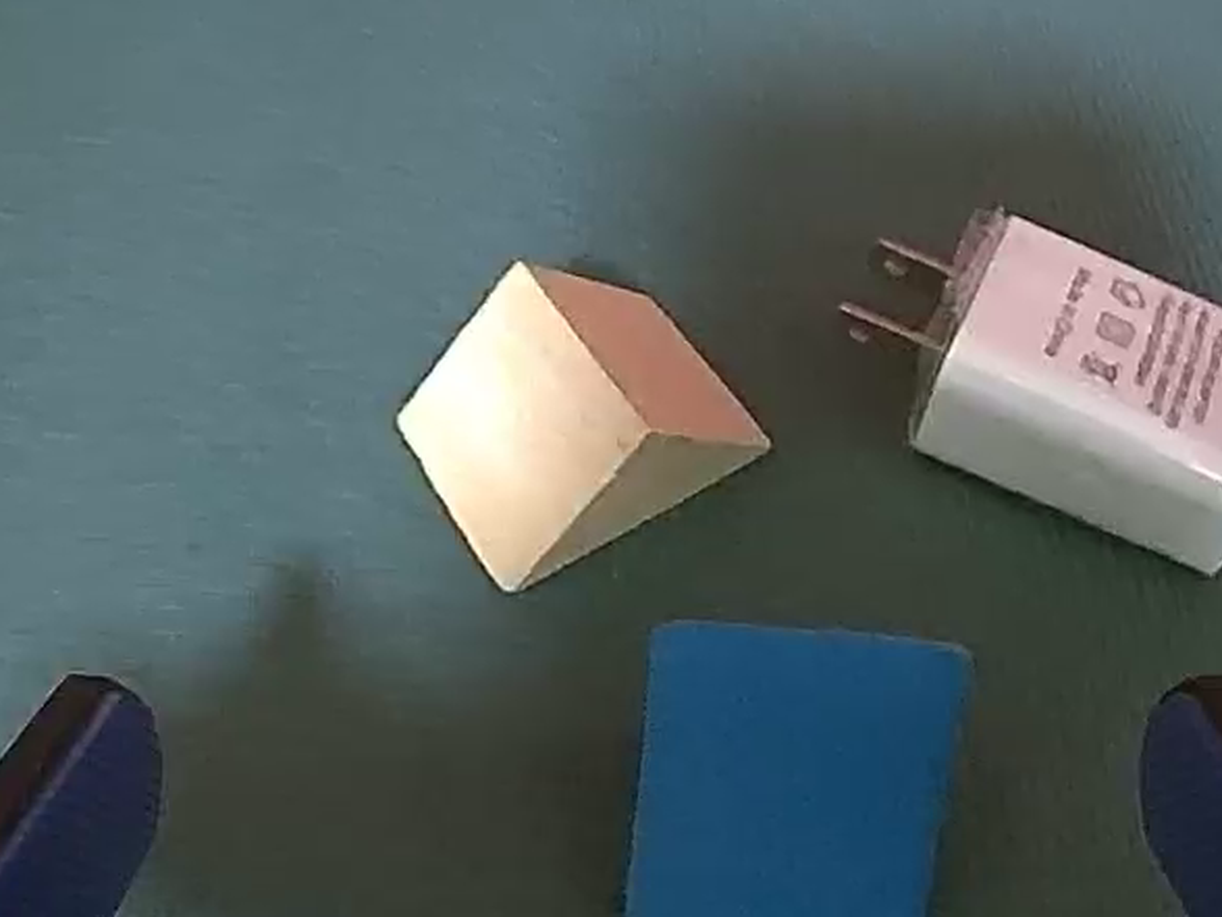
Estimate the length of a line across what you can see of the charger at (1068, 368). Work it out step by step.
True size ≈ 3.1 cm
Edges: (1016, 492), (1115, 260)
Size in the image = sqrt((1115 - 1016)^2 + (492 - 260)^2) = 252 px
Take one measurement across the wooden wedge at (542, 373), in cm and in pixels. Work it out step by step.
True size ≈ 3.4 cm
Edges: (491, 291), (639, 527)
Size in the image = sqrt((639 - 491)^2 + (527 - 291)^2) = 279 px
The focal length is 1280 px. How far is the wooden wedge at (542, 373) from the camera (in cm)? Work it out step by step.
Distance = focal length * true size / size in the image = 1280 * 3.4 / 279 = 15.6 cm
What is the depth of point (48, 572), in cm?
14.8
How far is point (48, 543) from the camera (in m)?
0.15
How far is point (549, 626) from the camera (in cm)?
14.6
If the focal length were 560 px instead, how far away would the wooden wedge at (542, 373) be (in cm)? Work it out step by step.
Distance = focal length * true size / size in the image = 560 * 3.4 / 279 = 6.8 cm
